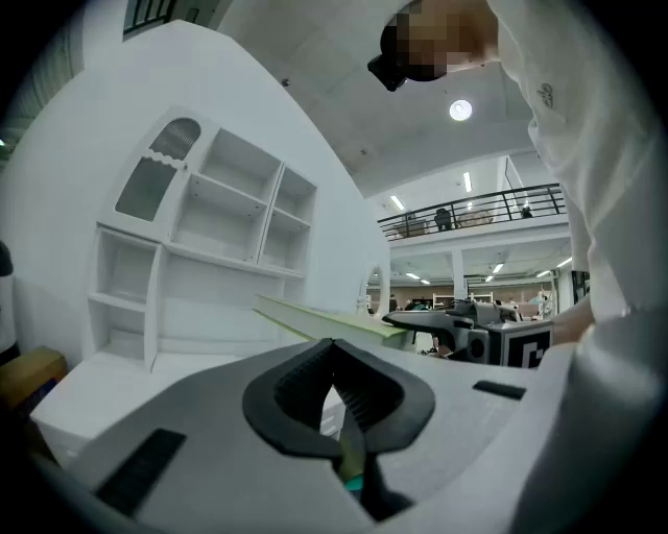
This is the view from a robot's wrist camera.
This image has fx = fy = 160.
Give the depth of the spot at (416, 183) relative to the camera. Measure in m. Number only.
4.15
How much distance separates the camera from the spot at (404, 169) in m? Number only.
3.89
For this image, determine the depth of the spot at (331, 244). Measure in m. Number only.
1.38
